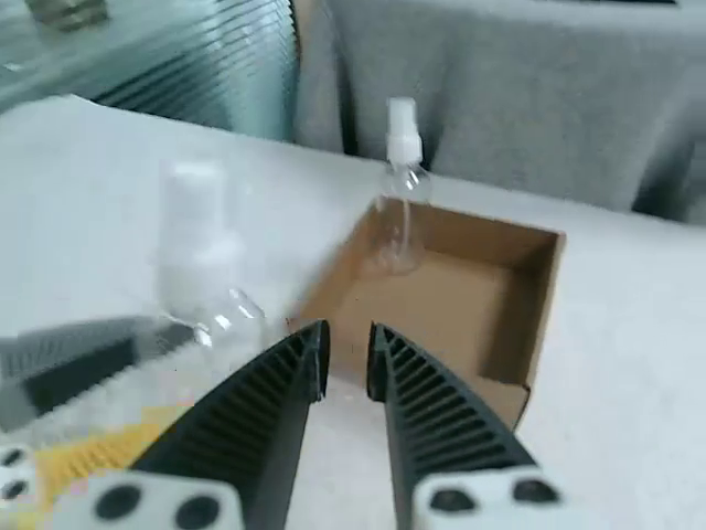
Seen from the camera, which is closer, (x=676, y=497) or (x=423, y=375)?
(x=423, y=375)

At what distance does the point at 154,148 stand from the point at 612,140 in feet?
1.62

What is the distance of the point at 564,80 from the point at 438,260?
21.0cm

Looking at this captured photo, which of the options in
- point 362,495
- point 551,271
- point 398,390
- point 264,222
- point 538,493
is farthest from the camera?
point 264,222

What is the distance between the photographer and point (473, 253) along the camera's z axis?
43.3 cm

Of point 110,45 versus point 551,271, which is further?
point 110,45

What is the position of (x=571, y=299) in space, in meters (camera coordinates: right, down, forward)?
(0.174, 0.029, 0.417)

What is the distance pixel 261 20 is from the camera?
44.51 inches

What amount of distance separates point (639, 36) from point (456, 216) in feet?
0.71

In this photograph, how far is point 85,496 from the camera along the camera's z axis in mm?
72

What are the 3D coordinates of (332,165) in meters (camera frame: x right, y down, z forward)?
(-0.036, -0.115, 0.569)

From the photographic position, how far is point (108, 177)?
0.53 metres

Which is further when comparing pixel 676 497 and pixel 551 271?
pixel 551 271

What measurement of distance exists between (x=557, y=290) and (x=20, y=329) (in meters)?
0.43

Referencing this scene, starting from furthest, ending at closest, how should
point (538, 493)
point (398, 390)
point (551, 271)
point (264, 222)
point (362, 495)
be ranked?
point (264, 222) > point (551, 271) > point (362, 495) > point (398, 390) > point (538, 493)

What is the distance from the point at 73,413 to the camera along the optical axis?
32.1 centimetres

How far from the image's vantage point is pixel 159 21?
915 mm

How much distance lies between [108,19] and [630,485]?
0.97m

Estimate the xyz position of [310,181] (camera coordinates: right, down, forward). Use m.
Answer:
(-0.058, -0.091, 0.543)

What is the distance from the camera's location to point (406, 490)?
80 millimetres

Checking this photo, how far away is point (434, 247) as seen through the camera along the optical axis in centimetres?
44.7

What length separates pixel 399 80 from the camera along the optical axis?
56.0 centimetres

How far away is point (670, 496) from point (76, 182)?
0.58m
